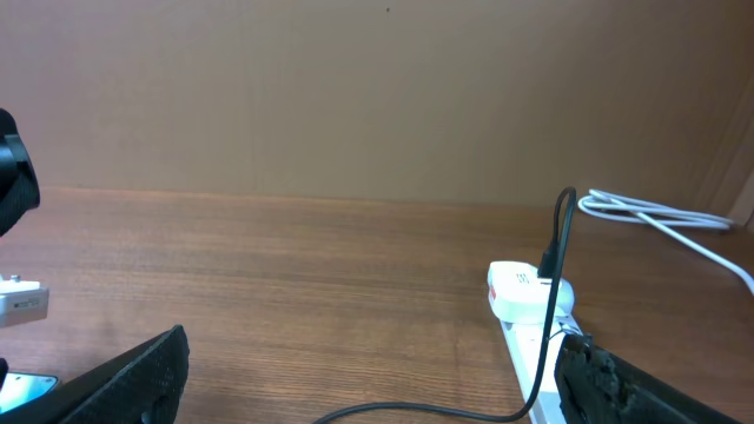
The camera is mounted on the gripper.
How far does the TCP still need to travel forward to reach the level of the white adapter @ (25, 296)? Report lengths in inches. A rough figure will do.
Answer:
6 inches.
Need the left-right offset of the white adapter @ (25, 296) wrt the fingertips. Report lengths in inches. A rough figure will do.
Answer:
10 inches to the left.
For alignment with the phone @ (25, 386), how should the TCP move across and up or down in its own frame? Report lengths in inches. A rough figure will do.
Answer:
11 inches to the left / 7 inches down.
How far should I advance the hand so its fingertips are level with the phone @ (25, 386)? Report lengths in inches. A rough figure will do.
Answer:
5 inches.
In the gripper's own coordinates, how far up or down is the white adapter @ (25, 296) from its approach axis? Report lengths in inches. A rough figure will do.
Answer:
4 inches down.
